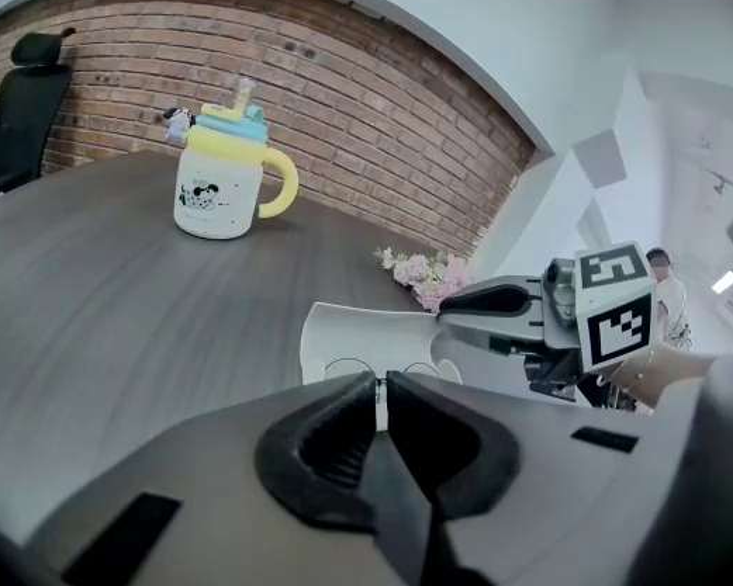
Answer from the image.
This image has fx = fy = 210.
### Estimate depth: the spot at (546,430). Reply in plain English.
The spot at (546,430) lies at roughly 0.045 m from the camera.

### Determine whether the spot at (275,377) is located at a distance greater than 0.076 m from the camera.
yes

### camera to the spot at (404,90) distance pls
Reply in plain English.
From the lens, the spot at (404,90) is about 0.540 m away.

